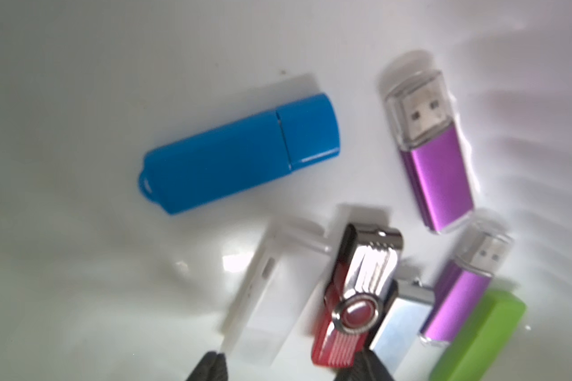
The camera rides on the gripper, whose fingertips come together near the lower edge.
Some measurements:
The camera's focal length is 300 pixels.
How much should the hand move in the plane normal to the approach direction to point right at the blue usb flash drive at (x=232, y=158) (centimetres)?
Left 1.6 centimetres, then up 6.0 centimetres.

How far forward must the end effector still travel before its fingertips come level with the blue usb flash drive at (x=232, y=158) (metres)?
0.013 metres.

